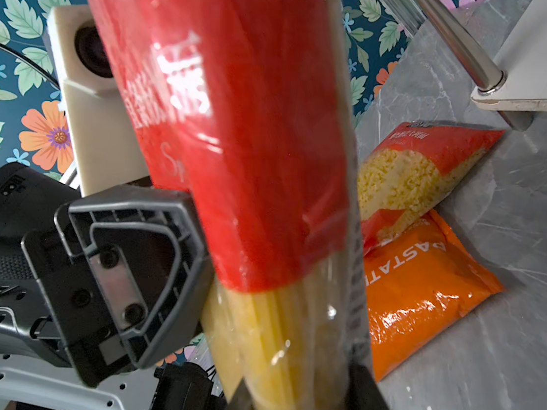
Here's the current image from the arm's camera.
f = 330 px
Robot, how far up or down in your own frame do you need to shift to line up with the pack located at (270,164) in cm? 6.4 up
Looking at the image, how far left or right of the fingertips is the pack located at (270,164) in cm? 0.5 left
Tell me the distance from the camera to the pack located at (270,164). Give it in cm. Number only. 6.2
